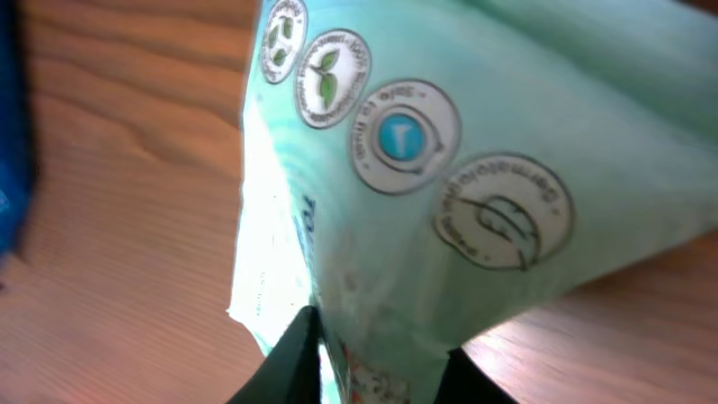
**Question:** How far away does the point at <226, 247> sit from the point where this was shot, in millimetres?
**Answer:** About 129 millimetres from the camera.

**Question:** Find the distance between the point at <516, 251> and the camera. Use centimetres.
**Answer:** Maybe 7.6 centimetres.

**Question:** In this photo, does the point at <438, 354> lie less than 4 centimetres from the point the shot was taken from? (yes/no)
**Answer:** no

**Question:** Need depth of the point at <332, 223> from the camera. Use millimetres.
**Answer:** 83 millimetres.

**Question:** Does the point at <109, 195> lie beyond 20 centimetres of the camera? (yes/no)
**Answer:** no

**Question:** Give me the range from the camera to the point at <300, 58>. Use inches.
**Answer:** Depth: 3.2 inches.

